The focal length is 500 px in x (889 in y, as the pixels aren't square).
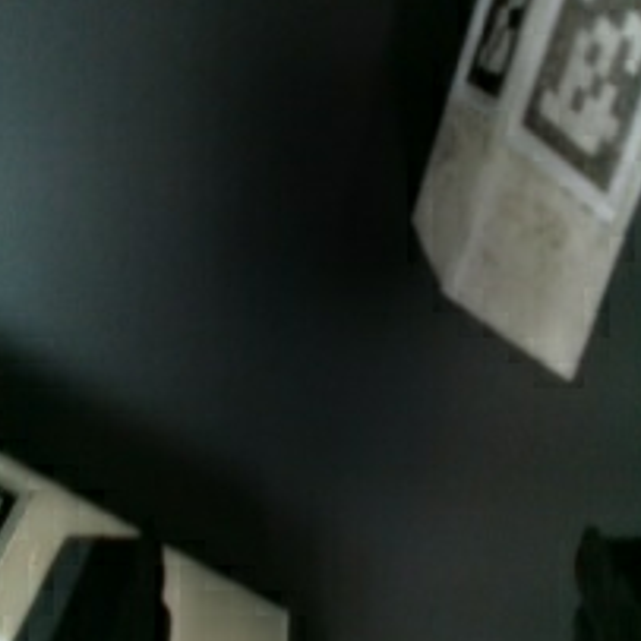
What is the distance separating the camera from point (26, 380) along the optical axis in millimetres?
127

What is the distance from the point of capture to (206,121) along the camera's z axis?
0.117 m

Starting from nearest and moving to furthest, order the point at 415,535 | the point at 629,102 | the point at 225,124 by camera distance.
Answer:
1. the point at 629,102
2. the point at 225,124
3. the point at 415,535

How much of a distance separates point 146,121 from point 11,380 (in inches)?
2.02

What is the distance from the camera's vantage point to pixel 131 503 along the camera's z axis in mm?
136

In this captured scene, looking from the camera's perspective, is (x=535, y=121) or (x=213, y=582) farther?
(x=213, y=582)

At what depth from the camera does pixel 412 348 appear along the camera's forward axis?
13.1 centimetres

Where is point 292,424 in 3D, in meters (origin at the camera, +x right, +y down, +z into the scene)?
(-0.008, 0.016, 0.133)

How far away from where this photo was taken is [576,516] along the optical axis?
145 millimetres

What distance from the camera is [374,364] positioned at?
131mm

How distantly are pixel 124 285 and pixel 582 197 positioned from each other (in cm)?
10.4

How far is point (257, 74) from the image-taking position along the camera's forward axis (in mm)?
116

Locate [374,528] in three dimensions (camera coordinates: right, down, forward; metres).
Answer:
(0.015, 0.033, 0.140)

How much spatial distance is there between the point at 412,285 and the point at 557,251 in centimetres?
3.7

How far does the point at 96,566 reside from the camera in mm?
76

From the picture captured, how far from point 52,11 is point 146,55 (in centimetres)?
2.0

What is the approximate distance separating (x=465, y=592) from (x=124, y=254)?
0.108 metres

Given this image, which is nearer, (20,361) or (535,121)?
(535,121)

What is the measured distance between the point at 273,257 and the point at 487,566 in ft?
0.269

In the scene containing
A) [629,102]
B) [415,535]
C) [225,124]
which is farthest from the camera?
[415,535]

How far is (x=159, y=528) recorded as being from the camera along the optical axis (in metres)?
0.137

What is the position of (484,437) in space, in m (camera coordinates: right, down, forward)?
(0.046, 0.018, 0.138)
